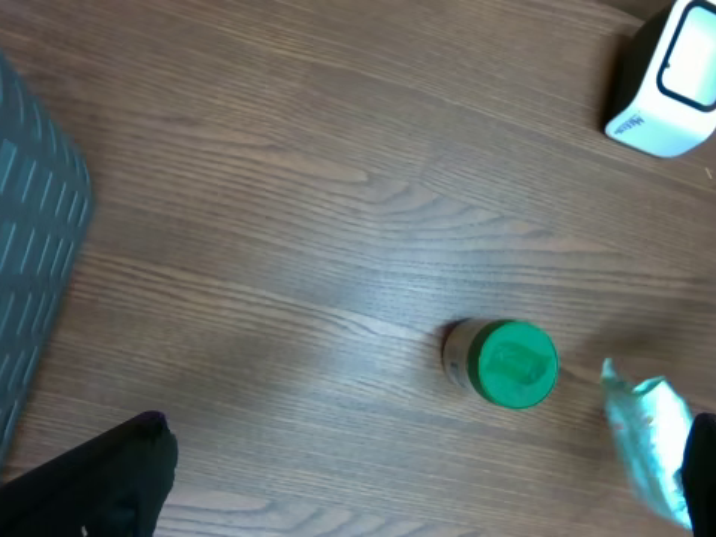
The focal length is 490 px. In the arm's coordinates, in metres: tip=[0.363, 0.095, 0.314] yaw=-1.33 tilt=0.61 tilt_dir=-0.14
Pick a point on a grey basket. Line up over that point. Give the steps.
Grey basket: pixel (12, 206)
Going straight down, the gripper lands at: (311, 347)
Offset right in the picture: about -0.156 m
Offset up in the picture: about 0.076 m
Picture right, in the arm's axes = (cos(yaw), sin(yaw)) = (cos(-1.33), sin(-1.33)) = (0.238, -0.971)
Picture up, in the arm's axes = (-sin(yaw), cos(yaw)) = (0.971, 0.238)
Move = offset right * picture right + offset up * picture up = -0.156 * (0.238, -0.971) + 0.076 * (0.971, 0.238) = (0.037, 0.170) m
Target = tip + move = (0.363, 0.095) + (0.037, 0.170) = (0.400, 0.265) m
Distance to move = sqrt(0.037^2 + 0.170^2) = 0.174 m
Lined up before moving (within 0.02 m)? 0.174 >= 0.02, so no
